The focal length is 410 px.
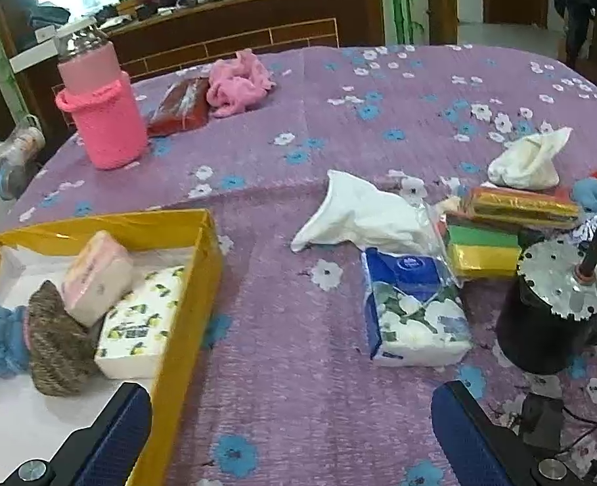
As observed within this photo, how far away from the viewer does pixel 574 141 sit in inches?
15.70

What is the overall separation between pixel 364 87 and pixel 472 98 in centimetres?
15.2

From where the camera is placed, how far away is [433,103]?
1.604 ft

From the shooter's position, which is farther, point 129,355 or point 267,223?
point 267,223

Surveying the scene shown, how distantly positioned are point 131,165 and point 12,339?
0.277 meters

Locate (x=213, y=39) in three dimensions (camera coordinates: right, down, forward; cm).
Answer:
(-25.1, -62.0, 110.9)

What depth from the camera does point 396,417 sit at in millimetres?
202

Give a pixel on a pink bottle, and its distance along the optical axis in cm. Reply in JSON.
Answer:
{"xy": [98, 110], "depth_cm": 41.2}

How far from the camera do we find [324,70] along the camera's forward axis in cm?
61.1

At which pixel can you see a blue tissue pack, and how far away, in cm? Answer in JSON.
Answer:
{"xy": [414, 314], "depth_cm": 22.1}

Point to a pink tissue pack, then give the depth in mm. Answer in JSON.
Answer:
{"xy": [98, 277], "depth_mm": 251}

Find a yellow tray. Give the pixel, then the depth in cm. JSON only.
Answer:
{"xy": [187, 346], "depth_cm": 23.0}

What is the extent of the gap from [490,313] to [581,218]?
0.369 ft

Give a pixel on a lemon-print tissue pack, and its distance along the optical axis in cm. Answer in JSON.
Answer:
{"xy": [141, 323], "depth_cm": 24.0}

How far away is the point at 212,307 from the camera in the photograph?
0.276 m

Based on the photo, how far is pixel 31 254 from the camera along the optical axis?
33.8cm

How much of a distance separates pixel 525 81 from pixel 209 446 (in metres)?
0.658

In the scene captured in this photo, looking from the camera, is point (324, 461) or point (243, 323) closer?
point (324, 461)

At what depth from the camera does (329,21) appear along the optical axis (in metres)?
1.116

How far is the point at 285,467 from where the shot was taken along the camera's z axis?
0.188 metres

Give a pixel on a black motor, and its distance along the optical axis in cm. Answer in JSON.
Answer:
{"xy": [552, 307], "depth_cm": 18.1}

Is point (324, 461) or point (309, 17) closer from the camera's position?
point (324, 461)

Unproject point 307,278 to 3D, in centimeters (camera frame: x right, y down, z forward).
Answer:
(0.7, 2.5, 28.8)
